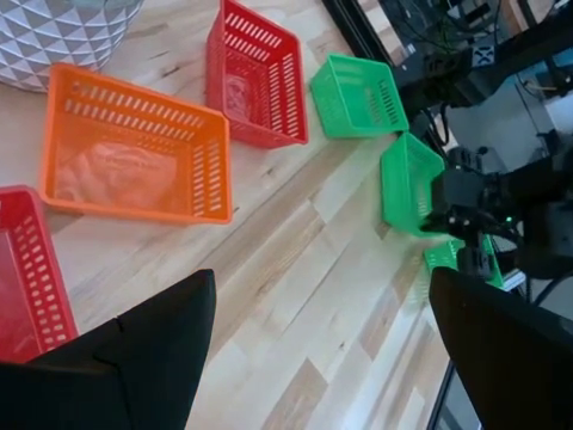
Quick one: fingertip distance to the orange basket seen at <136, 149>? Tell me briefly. Around 12.6in, I'd say.
